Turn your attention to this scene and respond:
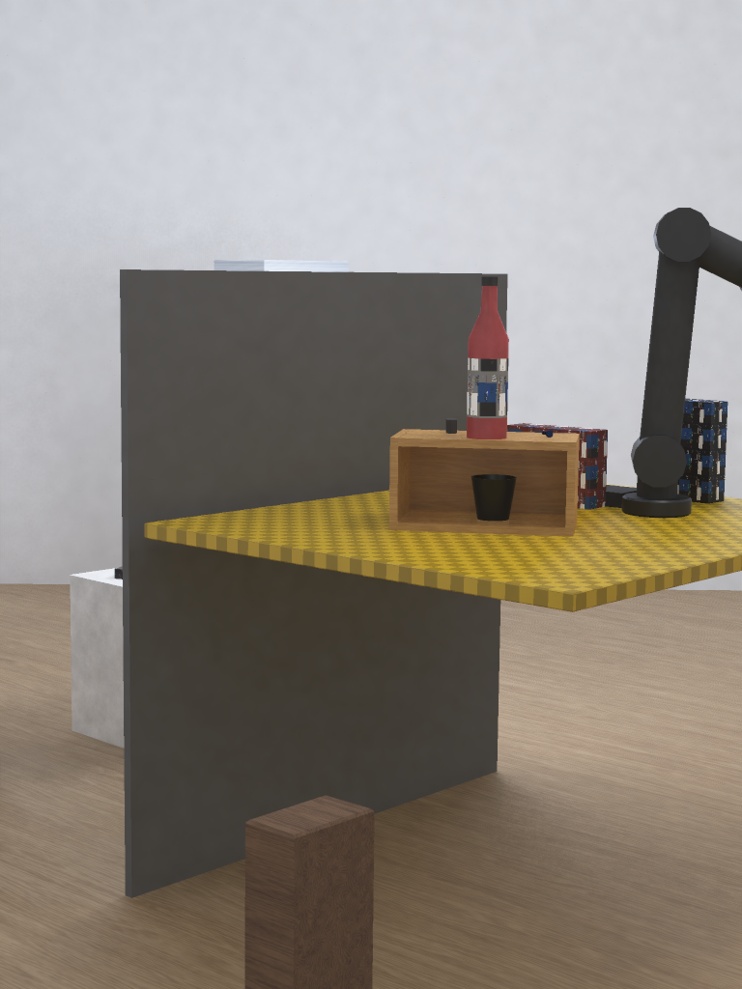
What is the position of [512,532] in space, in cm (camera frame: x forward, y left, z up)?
(311.5, -26.4, -7.1)

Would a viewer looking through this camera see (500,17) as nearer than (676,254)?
No

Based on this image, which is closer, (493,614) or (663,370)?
(663,370)

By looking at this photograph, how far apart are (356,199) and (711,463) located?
10.415 ft

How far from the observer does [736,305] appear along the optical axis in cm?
651.1

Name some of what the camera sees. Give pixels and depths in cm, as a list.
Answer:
- cup (493, 495): 316.1 cm

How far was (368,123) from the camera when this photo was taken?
6406 millimetres

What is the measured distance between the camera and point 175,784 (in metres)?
3.384

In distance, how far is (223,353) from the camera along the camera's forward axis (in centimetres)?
336.9

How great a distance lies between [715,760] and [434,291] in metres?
1.454

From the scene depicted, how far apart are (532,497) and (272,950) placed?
1.351m

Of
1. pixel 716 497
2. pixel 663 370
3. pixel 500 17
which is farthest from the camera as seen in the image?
pixel 500 17

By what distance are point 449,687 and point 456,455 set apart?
90.9 cm

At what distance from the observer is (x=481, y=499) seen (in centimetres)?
317.3

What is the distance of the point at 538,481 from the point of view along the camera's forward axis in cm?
327.4

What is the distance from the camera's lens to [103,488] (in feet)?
21.597

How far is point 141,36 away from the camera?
635.6 cm

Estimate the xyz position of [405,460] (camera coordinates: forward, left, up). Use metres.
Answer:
(3.230, -0.066, 0.066)
